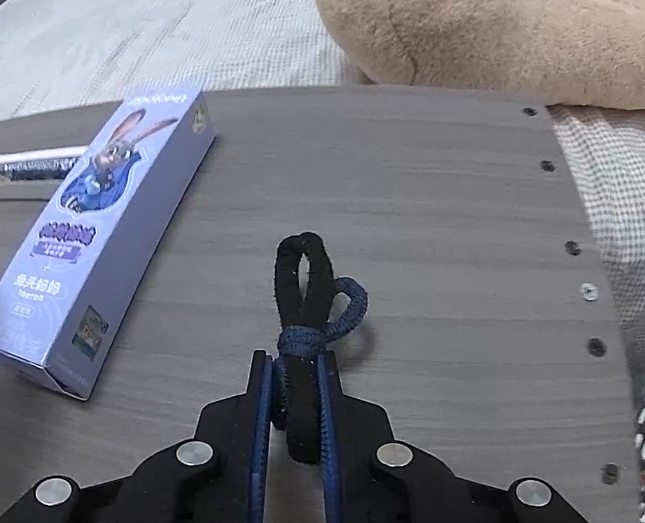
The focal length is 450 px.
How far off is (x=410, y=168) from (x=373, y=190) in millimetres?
24

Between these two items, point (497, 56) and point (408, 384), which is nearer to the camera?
point (408, 384)

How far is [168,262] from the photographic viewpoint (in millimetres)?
181

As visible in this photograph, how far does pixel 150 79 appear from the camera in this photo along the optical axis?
0.46 metres

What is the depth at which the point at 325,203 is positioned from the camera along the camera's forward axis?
19.5 centimetres

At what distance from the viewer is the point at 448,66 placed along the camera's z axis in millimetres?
312

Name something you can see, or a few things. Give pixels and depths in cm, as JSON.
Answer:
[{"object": "cartoon rabbit", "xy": [106, 234], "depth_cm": 15.1}, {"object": "table", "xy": [434, 242], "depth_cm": 17.9}]

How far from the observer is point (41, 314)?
0.431 ft

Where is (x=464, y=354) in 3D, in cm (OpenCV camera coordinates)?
(5.0, 3.2, 14.9)

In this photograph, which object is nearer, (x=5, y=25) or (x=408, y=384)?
(x=408, y=384)

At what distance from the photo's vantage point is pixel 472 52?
30.0 centimetres

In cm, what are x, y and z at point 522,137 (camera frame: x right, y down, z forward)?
(10.6, -6.5, 21.5)

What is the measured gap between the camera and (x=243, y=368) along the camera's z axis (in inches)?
5.96

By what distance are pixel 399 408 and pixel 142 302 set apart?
0.11 m

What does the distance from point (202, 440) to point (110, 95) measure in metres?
0.49

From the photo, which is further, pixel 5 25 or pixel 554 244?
pixel 5 25

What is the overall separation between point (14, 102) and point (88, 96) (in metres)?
0.15

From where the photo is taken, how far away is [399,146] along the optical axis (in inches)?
8.44
